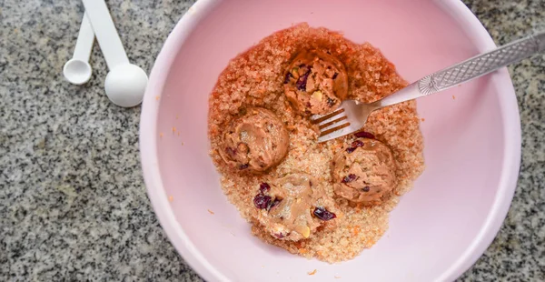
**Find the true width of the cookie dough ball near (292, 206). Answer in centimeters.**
That'd be about 6.1 cm.

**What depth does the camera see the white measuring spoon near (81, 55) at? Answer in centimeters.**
Around 60.6 cm.

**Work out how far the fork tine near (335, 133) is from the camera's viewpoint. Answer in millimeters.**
Somewhere near 603 mm.

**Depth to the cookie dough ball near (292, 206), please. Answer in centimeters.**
Somewhere near 58.0 cm.

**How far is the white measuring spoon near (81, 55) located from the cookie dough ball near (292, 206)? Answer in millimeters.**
About 209 mm.

